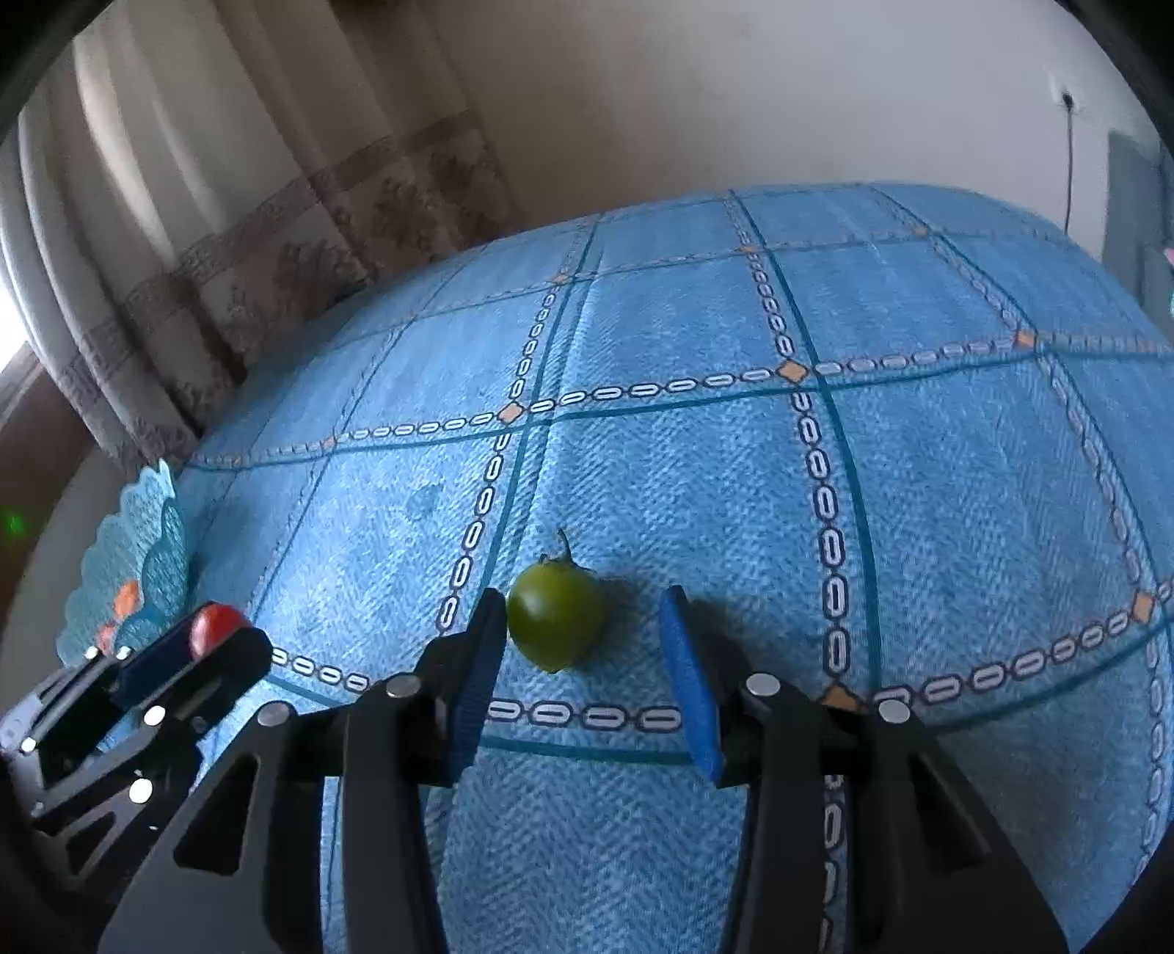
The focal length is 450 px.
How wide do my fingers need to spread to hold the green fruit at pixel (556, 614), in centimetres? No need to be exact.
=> Approximately 3cm.
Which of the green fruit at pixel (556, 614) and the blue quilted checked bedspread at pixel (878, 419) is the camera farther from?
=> The blue quilted checked bedspread.
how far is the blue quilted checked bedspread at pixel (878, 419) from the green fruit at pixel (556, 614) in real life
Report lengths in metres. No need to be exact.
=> Approximately 0.13m.
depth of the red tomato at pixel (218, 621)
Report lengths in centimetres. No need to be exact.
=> Approximately 11cm.
